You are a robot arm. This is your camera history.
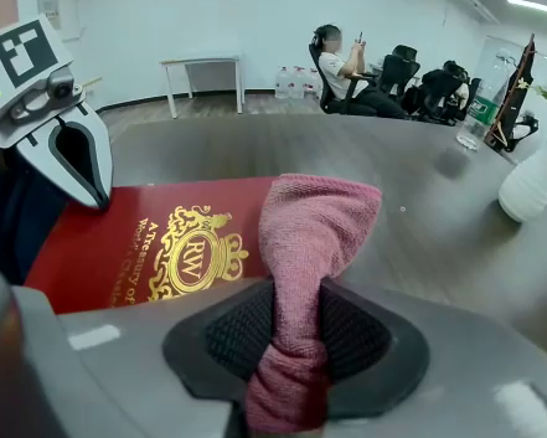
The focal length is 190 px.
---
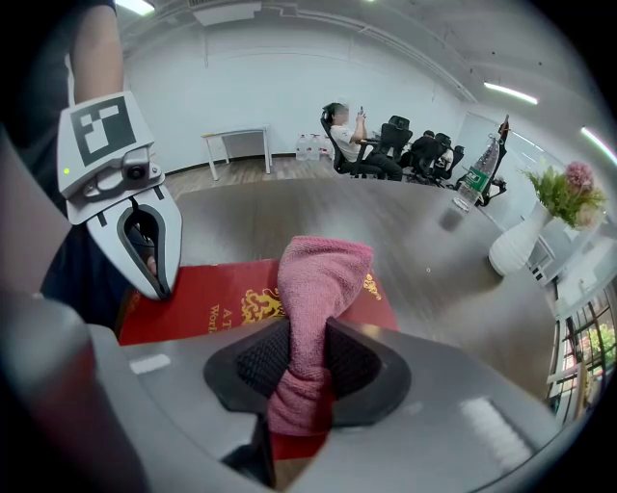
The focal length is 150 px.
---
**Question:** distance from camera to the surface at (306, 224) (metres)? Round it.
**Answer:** It's roughly 0.3 meters from the lens.

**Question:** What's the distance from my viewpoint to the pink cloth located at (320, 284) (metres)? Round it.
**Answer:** Maybe 0.1 meters.

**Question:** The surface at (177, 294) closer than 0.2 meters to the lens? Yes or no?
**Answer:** Yes

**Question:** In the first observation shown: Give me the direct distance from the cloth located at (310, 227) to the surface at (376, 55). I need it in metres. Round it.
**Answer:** Just about 3.8 meters.

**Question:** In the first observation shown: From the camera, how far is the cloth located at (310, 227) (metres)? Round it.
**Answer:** Depth: 0.1 meters.

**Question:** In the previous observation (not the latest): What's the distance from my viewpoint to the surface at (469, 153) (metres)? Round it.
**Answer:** That's 0.4 meters.

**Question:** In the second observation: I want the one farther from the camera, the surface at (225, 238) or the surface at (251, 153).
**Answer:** The surface at (251, 153), I'd say.

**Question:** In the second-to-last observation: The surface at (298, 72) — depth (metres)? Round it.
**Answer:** Somewhere near 2.4 meters.

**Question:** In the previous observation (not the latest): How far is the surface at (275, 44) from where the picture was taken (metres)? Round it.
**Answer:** Close to 2.1 meters.

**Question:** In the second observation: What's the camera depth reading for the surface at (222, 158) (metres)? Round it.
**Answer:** 2.4 meters or so.

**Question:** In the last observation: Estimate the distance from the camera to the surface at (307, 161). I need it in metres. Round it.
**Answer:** Estimated at 2.6 meters.

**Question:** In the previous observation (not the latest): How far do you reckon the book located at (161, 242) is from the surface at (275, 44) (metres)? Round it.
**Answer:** ~3.2 meters

